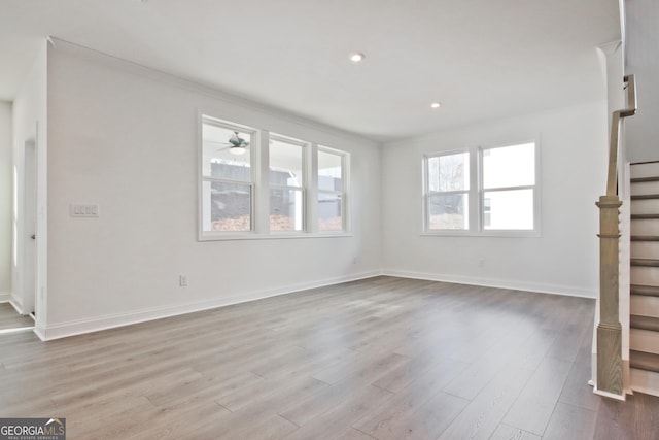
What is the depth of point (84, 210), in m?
3.267
